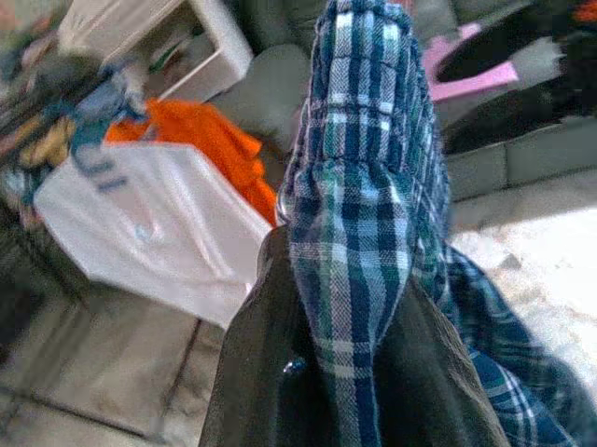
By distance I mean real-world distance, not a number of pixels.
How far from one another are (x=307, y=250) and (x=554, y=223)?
109.3cm

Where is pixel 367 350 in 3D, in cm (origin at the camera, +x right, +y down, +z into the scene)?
(1.0, 1.9, 5.7)

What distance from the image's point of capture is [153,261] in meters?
0.74

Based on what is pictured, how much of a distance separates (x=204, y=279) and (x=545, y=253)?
2.615ft

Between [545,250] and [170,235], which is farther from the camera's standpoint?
[545,250]

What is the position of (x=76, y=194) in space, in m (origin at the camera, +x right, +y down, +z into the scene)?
(-0.405, -0.053, 0.675)

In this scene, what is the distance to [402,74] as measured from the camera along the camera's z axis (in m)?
0.07

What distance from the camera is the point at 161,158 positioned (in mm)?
668

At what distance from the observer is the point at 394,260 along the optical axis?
6.1 centimetres

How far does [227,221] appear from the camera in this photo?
759mm

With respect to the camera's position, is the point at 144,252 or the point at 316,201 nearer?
the point at 316,201

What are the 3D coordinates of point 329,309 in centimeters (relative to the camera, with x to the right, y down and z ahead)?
(0.4, 1.3, 5.8)

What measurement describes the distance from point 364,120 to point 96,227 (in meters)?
0.74

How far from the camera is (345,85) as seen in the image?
6.9 cm

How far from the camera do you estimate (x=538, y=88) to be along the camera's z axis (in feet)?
0.73

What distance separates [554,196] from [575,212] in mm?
72

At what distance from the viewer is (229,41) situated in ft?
3.58

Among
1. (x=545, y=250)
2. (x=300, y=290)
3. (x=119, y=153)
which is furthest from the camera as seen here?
(x=545, y=250)

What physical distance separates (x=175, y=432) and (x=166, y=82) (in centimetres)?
96.3

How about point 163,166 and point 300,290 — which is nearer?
point 300,290

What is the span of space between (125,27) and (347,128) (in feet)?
3.93

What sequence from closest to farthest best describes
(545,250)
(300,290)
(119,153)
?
(300,290), (119,153), (545,250)

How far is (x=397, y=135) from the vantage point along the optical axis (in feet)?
0.23
